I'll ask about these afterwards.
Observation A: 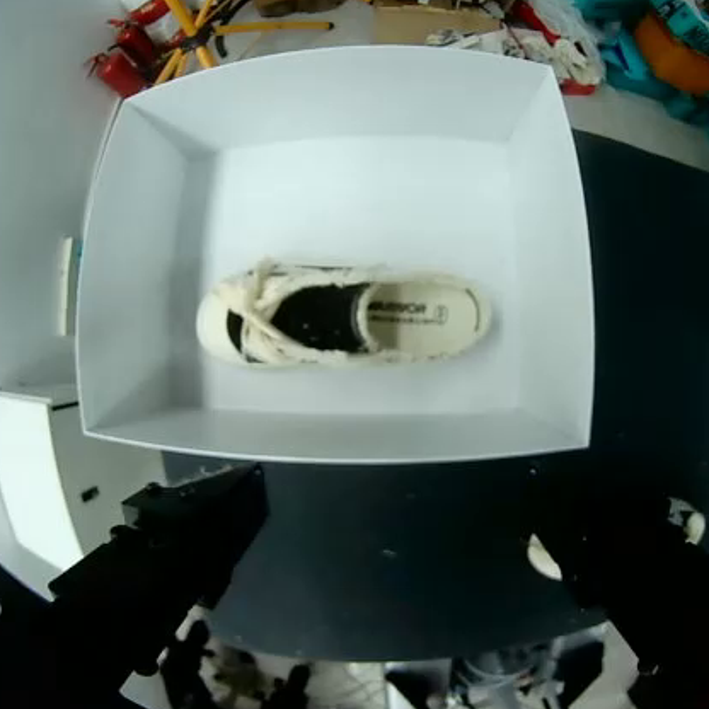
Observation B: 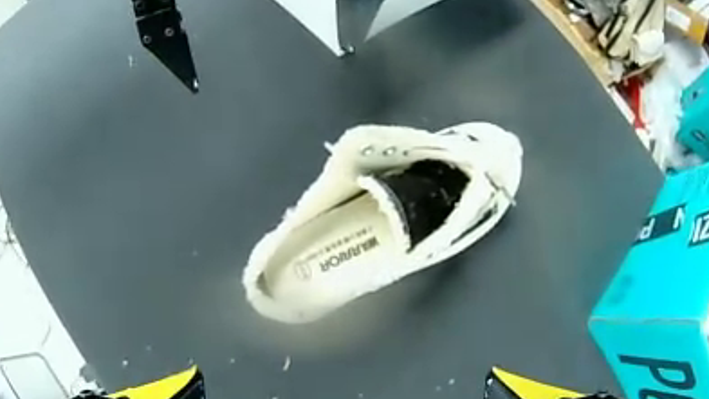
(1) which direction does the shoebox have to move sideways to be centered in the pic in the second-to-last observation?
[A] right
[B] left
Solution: [A]
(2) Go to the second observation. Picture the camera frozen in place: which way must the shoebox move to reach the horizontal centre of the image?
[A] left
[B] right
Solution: [A]
